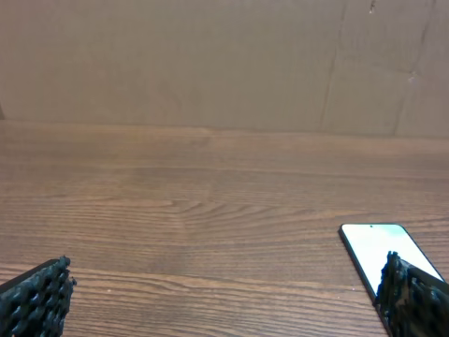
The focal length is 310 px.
which way to nudge the arm for the phone, left or right
Answer in a sentence.
Answer: To grasp the phone, the jaws have to slide right.
If the gripper moves 33cm in the direction it points, is it still short of the phone, or not? Return a boolean.
Answer: False
